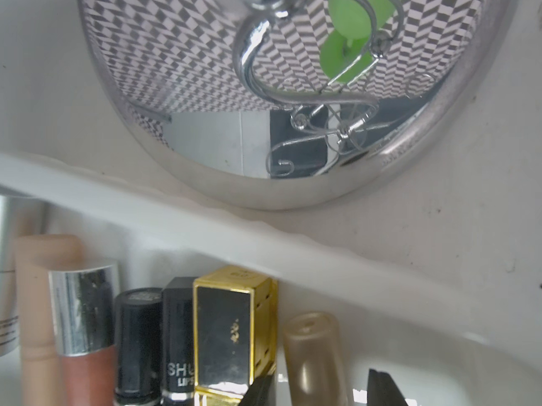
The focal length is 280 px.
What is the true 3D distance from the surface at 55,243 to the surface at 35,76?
around 7.3 centimeters
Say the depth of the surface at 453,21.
around 8.2 centimeters
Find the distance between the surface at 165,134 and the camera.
around 11.3 centimeters
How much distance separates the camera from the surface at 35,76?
around 14.6 centimeters
